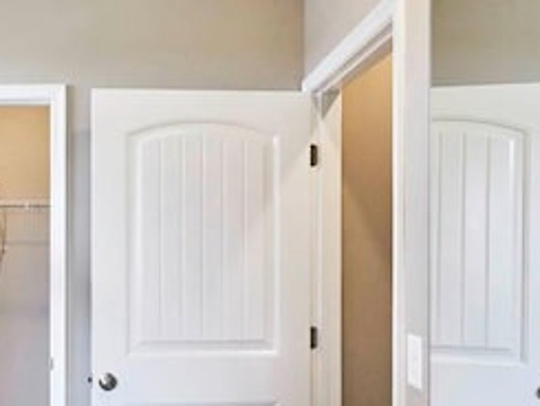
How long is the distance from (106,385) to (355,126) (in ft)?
4.49

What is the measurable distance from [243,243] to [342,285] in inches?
16.3

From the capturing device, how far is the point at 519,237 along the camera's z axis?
1253 millimetres

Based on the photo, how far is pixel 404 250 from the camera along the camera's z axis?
5.65ft

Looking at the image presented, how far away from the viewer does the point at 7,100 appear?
94.6 inches

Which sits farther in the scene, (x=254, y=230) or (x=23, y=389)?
(x=23, y=389)

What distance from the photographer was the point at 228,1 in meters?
2.59

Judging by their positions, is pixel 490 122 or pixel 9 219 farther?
pixel 9 219

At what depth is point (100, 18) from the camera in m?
2.48

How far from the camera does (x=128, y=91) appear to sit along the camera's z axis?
227cm

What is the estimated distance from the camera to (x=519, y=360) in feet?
4.11

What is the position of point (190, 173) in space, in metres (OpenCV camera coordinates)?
(-0.31, -0.11, 2.31)

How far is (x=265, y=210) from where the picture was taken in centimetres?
237

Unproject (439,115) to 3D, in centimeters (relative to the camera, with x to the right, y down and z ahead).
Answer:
(36, -19, 154)

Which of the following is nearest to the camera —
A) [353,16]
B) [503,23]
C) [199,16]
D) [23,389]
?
[503,23]

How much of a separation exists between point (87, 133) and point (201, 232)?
0.66 meters

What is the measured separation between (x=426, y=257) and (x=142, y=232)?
3.47 ft

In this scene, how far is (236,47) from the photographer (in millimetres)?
2593

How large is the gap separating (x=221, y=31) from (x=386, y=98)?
2.37 feet

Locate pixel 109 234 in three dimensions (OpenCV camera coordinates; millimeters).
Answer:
(-609, 120, 2204)

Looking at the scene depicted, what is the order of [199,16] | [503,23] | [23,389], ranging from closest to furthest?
1. [503,23]
2. [199,16]
3. [23,389]

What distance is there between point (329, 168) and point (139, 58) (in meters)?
0.89

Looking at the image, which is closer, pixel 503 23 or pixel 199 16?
pixel 503 23
